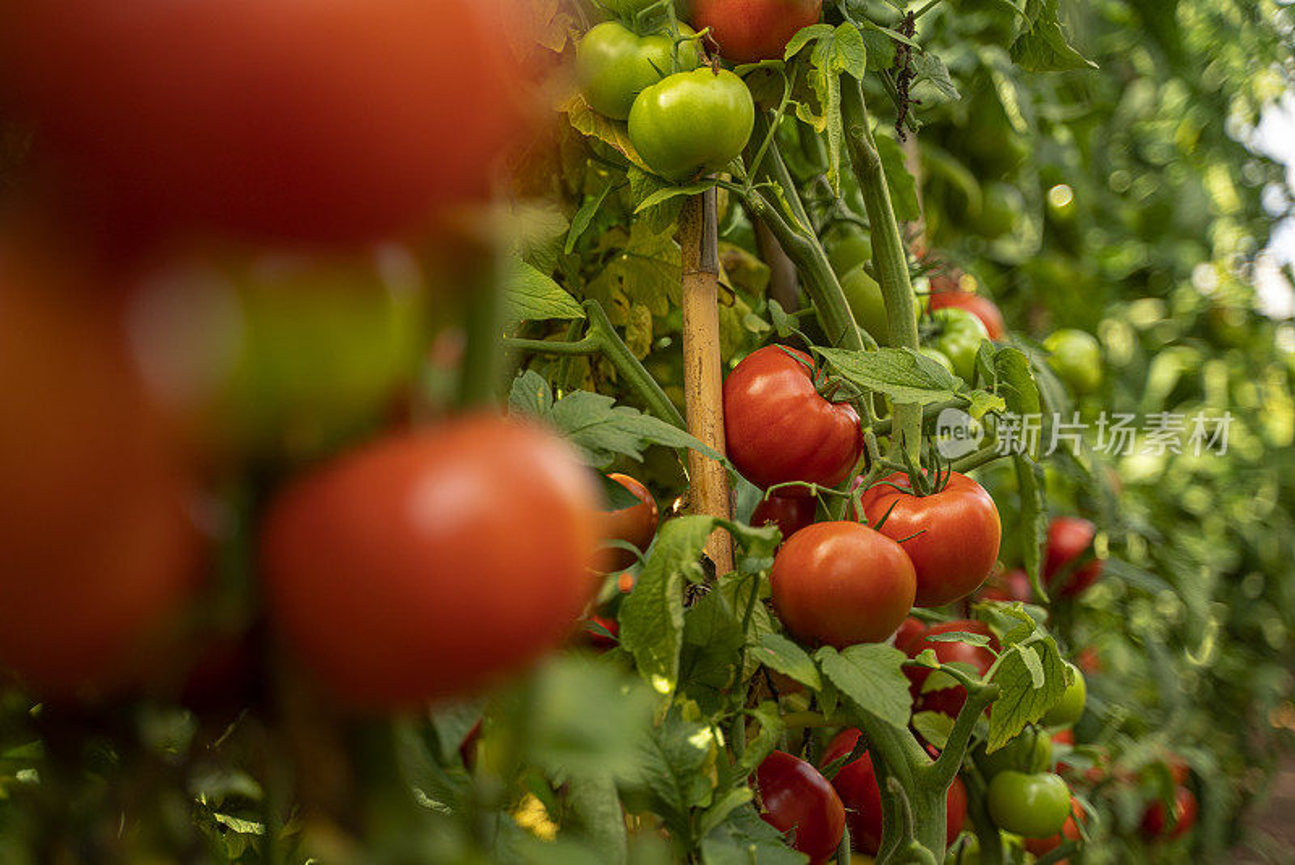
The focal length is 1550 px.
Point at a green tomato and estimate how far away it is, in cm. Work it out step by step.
Location: (314, 350)
Edge pixels: (219, 434), (413, 264)
Size in the image = sqrt((413 - 219)^2 + (434 - 264)^2) = 258 px
Actual size ≈ 6.4 cm
Distance = focal length * actual size / size in the image = 1550 * 6.4 / 258 = 38.4 cm
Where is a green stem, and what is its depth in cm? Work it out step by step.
Location: (884, 250)
Edge pixels: (855, 81), (917, 457)
Size in the image = sqrt((917 - 855)^2 + (457 - 81)^2) = 381 px
Actual size ≈ 22.3 cm
Distance = focal length * actual size / size in the image = 1550 * 22.3 / 381 = 90.7 cm
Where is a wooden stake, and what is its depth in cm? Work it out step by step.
Location: (704, 368)
Edge pixels: (695, 196), (717, 572)
Size in the image = sqrt((717 - 695)^2 + (572 - 196)^2) = 377 px
Actual size ≈ 20.7 cm
Distance = focal length * actual size / size in the image = 1550 * 20.7 / 377 = 85.1 cm
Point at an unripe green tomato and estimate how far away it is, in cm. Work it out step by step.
Location: (692, 122)
Edge pixels: (635, 146), (753, 99)
Size in the image = sqrt((753 - 635)^2 + (146 - 99)^2) = 127 px
Actual size ≈ 6.5 cm
Distance = focal length * actual size / size in the image = 1550 * 6.5 / 127 = 79.3 cm
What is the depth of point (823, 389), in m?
0.869
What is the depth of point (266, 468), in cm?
38.5
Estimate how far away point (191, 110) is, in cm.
36.6
